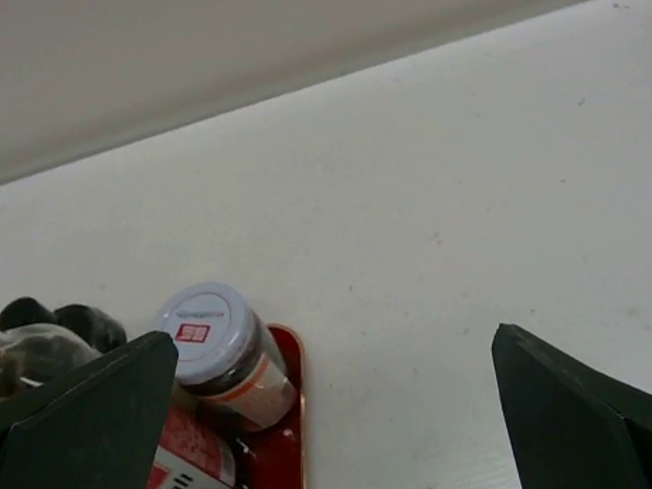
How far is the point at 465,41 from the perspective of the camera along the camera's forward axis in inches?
22.32

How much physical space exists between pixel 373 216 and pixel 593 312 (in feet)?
0.607

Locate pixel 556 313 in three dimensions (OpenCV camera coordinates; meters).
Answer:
(0.152, 0.046, 0.359)

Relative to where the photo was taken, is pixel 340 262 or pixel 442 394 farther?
pixel 340 262

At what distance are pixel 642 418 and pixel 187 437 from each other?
0.255 m

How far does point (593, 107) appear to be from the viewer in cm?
46.1

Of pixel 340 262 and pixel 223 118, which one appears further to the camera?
pixel 223 118

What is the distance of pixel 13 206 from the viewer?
25.00 inches

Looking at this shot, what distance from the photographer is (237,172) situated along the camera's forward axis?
1.803 feet

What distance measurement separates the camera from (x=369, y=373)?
37.5 cm

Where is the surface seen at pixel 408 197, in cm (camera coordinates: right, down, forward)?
(6.9, -3.8, 46.1)

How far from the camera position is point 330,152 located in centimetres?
52.5

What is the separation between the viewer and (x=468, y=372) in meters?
0.353

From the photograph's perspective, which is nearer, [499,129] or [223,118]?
[499,129]

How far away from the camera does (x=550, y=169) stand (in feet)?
1.423

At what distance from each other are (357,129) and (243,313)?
10.88 inches

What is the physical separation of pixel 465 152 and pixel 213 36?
0.957 feet

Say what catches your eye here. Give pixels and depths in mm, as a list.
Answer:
- pale-lidded jar (218, 340): 307 mm
- tall bottle (172, 484): 277 mm
